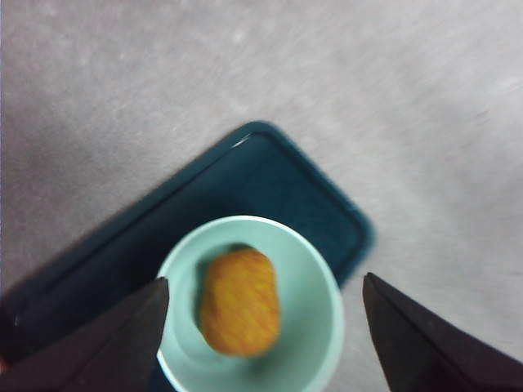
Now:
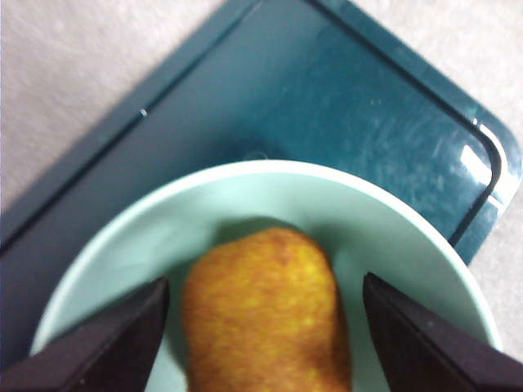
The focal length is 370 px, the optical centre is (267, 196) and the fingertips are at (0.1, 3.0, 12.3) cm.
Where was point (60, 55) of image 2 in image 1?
[139, 149]
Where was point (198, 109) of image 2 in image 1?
[212, 187]
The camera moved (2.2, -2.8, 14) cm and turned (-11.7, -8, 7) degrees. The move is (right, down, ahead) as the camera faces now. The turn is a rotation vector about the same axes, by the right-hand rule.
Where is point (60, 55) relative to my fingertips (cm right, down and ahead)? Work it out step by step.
Match in image 1: (139, 149)
Lens distortion: small
Corrected for the turn = (139, 149) rotated by (11.7, 8, -7) degrees = (181, 86)
Disparity in x = 181 - 60 = 121 px
Pixels from centre = 181 - 267 = -86 px
Depth = (focal length * move right - pixels from centre * move ahead) / disparity = (370 * 2.2 - (-86) * 14) / 121 = (814 - (-1204)) / 121 = 2018 / 121 = 16.7 cm
Right of the camera = (x - centre x) * depth / focal length = (60 - 267) * 16.7 / 370 = -9.3 cm
Down from the camera = (y - centre y) * depth / focal length = (55 - 196) * 16.7 / 370 = -6.4 cm
From the fingertips = (right, down, depth) - fingertips = (-9.3, -6.4, 16.7) - (0.1, 3.0, 12.3) = (-9.4, -9.4, 4.4) cm
Would the fingertips close on that exact spot? no
